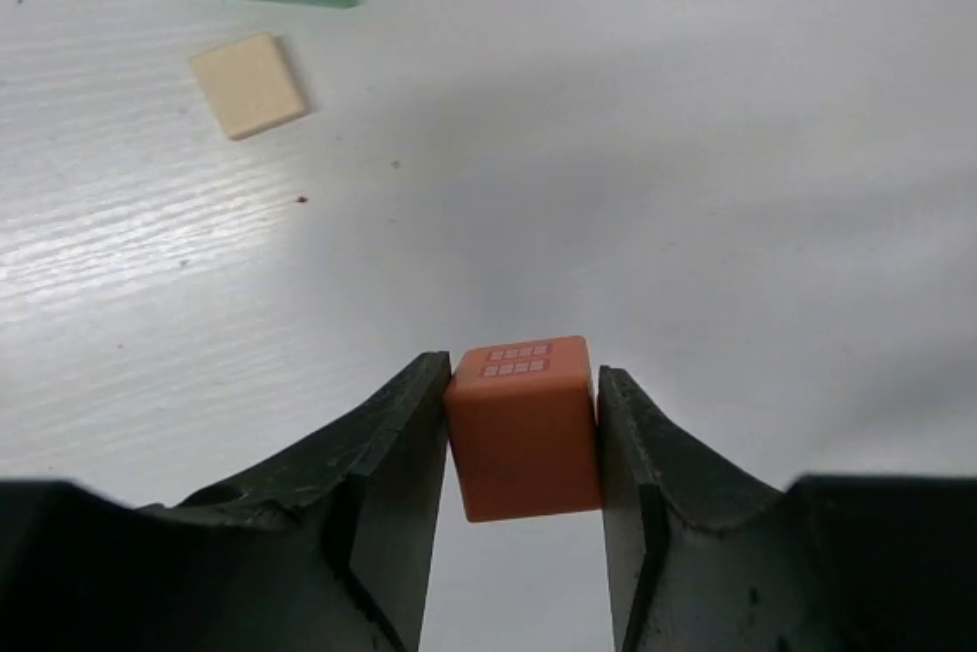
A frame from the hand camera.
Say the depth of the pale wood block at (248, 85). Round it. 0.24 metres
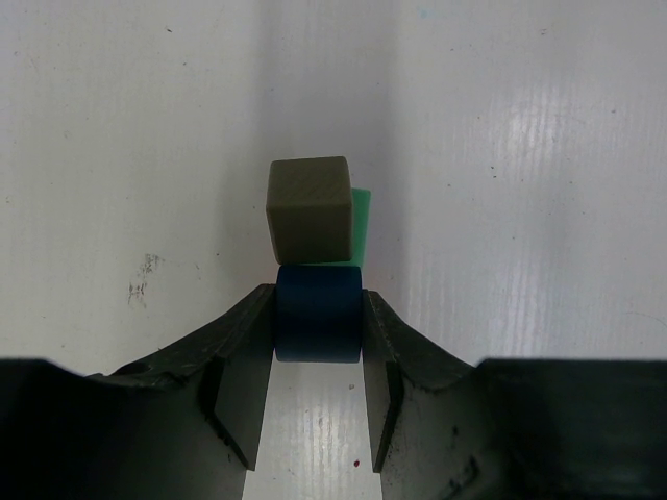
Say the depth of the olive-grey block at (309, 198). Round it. 0.14 metres
